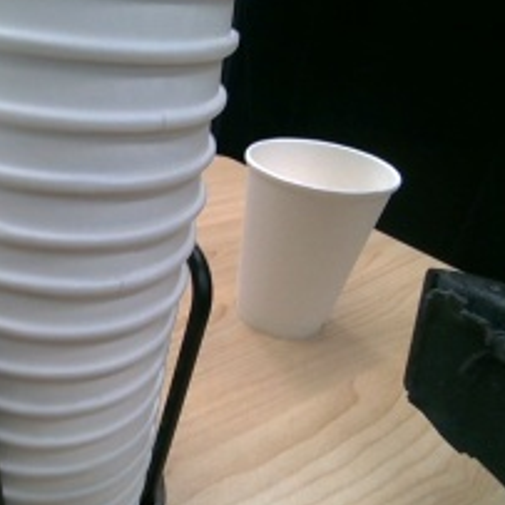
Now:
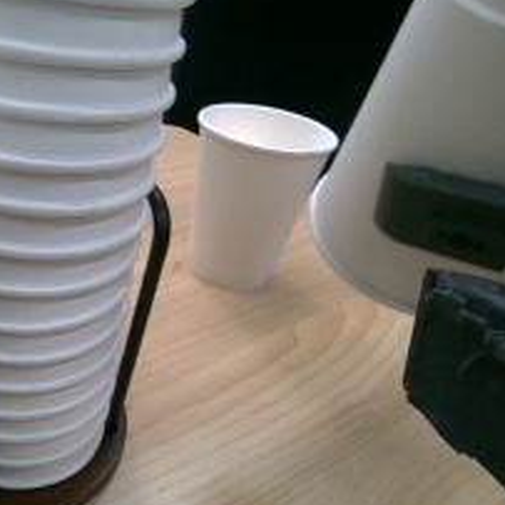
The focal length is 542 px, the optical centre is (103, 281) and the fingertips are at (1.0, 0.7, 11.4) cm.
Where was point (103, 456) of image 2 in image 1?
out of view
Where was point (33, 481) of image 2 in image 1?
out of view
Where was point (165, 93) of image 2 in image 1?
[203, 152]
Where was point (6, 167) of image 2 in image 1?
[20, 243]
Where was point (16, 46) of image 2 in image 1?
[29, 111]
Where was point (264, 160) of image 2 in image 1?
[319, 202]
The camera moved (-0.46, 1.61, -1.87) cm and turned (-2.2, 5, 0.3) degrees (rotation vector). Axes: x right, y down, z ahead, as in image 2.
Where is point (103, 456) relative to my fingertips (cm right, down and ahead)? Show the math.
Same point in image 1: out of view, so can't triangulate
Depth ≈ 24.1 cm
Right of the camera = (x - centre x) × depth / focal length = (103 - 103) × 24.1 / 542 = 0.0 cm
Down from the camera = (y - centre y) × depth / focal length = (456 - 281) × 24.1 / 542 = 7.8 cm
Offset = (right, down, depth) - fingertips = (0.0, 7.8, 24.1) - (1.0, 0.7, 11.4) = (-1.0, 7.1, 12.7) cm
Would the fingertips close on that exact spot? no
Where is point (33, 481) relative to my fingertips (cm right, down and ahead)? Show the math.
Same point in image 1: out of view, so can't triangulate
Depth ≈ 22.0 cm
Right of the camera = (x - centre x) × depth / focal length = (33 - 103) × 22.0 / 542 = -2.8 cm
Down from the camera = (y - centre y) × depth / focal length = (481 - 281) × 22.0 / 542 = 8.1 cm
Offset = (right, down, depth) - fingertips = (-2.8, 8.1, 22.0) - (1.0, 0.7, 11.4) = (-3.8, 7.4, 10.6) cm
Would the fingertips close on that exact spot? no
